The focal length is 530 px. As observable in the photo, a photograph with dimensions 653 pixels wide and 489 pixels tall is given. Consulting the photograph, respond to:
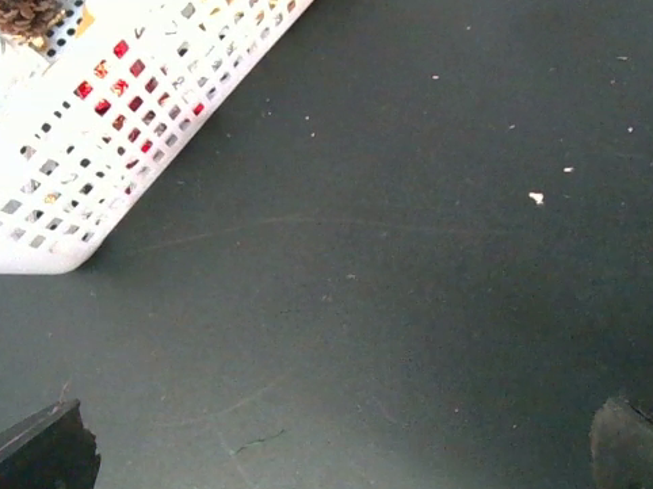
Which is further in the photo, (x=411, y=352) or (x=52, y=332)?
(x=52, y=332)

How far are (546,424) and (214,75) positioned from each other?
212mm

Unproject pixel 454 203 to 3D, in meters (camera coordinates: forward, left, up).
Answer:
(0.234, -0.056, 0.018)

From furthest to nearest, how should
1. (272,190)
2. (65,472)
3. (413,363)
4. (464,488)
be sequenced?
(272,190), (413,363), (464,488), (65,472)

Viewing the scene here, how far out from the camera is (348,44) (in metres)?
0.282

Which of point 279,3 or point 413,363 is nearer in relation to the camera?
point 413,363

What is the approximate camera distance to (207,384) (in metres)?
0.238

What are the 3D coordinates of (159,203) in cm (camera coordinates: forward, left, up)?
(28.2, 8.9, 2.2)

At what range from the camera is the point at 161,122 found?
0.250m

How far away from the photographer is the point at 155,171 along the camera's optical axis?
0.888ft

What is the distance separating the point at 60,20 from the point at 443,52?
259 millimetres

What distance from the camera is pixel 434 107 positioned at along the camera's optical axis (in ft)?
0.832

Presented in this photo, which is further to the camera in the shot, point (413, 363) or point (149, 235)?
point (149, 235)

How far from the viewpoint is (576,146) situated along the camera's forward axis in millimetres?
226

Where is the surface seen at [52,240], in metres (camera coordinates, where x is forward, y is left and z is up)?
(0.240, 0.125, 0.002)

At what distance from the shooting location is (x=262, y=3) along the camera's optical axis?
25.3 cm

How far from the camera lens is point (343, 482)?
0.207m

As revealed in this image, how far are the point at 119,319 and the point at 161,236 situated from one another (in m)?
0.046

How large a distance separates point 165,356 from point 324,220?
0.098 meters

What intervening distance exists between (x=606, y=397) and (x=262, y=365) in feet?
0.449

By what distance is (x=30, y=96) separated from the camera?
0.579ft

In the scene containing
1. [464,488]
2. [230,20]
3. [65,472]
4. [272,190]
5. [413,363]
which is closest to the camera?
[65,472]

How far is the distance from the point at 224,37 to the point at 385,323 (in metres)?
0.150
